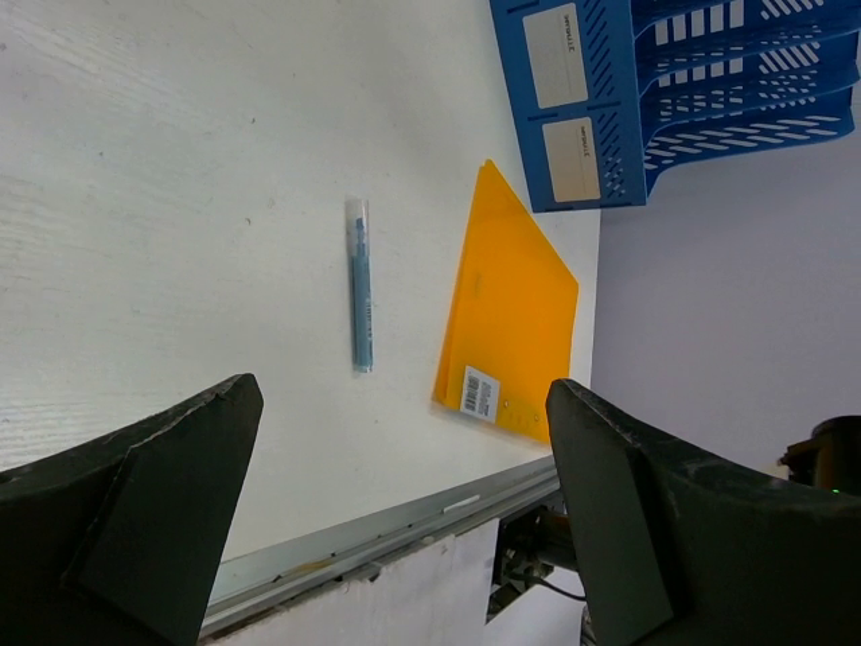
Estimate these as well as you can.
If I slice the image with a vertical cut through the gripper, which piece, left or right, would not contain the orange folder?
left
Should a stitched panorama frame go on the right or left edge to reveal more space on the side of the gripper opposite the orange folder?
left
